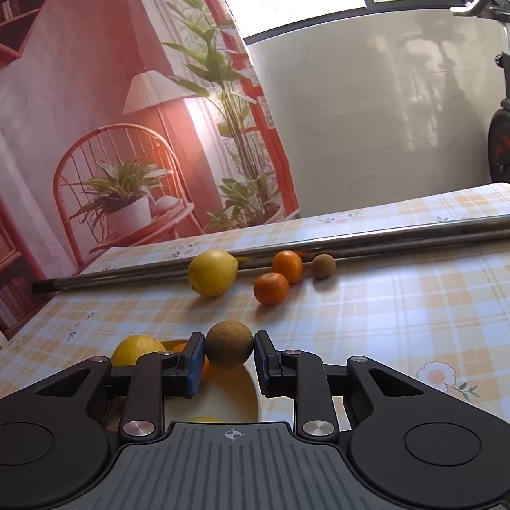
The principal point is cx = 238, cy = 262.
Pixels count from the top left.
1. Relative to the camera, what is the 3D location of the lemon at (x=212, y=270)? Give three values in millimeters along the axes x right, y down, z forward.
[-20, 2, 358]
